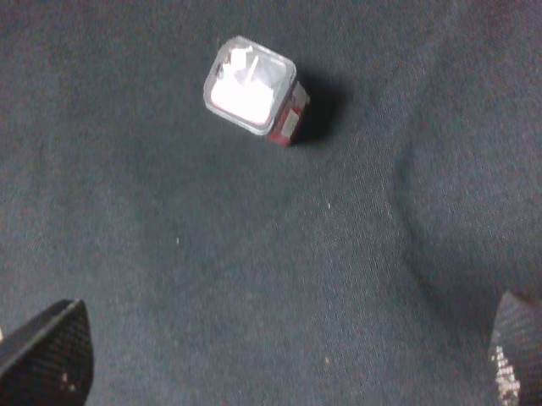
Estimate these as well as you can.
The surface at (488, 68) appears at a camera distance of 33 cm.
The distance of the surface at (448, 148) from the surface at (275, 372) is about 19 cm.
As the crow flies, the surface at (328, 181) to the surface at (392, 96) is 7 cm.
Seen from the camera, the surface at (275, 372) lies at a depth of 36 cm.
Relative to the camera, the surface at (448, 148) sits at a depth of 34 cm.
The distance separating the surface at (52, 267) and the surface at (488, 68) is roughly 34 cm.
